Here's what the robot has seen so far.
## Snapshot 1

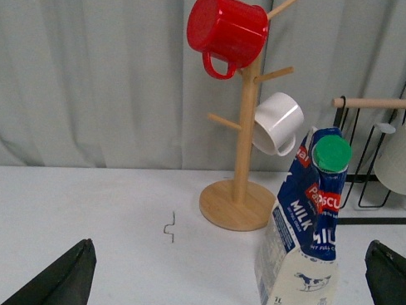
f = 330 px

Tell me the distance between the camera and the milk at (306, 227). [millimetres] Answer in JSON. {"result_mm": 314}
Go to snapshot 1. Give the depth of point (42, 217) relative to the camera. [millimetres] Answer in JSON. {"result_mm": 499}
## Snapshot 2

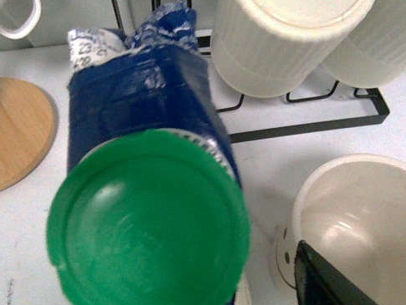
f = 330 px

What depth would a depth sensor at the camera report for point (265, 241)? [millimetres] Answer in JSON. {"result_mm": 249}
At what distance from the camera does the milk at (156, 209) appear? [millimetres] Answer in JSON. {"result_mm": 56}
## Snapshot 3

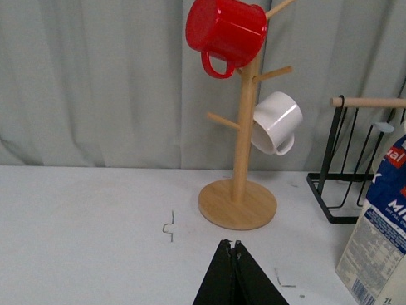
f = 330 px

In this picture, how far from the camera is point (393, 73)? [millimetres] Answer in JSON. {"result_mm": 529}
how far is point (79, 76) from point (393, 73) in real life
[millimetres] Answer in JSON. {"result_mm": 496}
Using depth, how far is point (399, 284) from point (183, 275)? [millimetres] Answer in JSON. {"result_mm": 238}
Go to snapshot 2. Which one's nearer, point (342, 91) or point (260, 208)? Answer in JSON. {"result": "point (260, 208)"}
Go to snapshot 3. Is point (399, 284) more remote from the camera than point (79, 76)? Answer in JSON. {"result": false}
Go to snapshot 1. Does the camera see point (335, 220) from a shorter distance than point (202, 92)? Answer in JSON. {"result": true}
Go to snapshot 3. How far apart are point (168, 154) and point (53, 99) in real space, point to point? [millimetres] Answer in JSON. {"result_mm": 216}
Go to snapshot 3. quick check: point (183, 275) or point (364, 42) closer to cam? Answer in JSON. {"result": "point (183, 275)"}
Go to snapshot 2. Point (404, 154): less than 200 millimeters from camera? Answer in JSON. {"result": false}
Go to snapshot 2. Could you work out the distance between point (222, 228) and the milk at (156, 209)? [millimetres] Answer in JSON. {"result_mm": 11}
